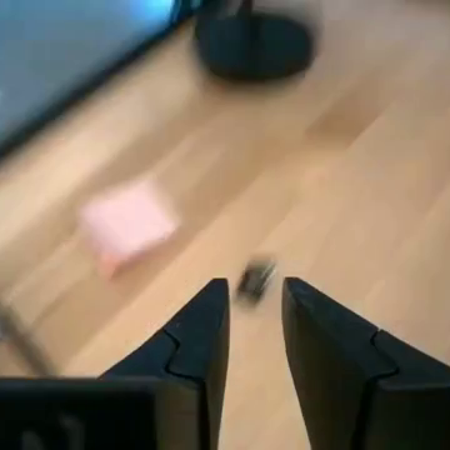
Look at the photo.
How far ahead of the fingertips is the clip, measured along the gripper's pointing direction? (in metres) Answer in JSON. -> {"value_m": 0.203}
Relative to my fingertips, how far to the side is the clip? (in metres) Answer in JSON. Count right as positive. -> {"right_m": 0.029}
